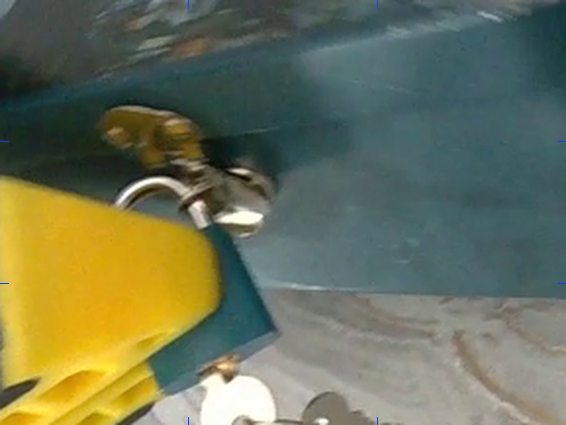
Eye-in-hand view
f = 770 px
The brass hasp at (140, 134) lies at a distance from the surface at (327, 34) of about 5 centimetres.
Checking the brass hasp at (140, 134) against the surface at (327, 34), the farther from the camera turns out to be the brass hasp at (140, 134).
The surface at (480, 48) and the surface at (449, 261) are 6 centimetres apart.
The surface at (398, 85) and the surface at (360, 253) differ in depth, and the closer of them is the surface at (398, 85).
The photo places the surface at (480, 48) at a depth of 9 centimetres.
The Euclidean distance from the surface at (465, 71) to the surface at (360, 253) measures 7 centimetres.
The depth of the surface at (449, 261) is 15 centimetres.
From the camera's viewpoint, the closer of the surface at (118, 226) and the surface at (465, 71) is the surface at (465, 71).
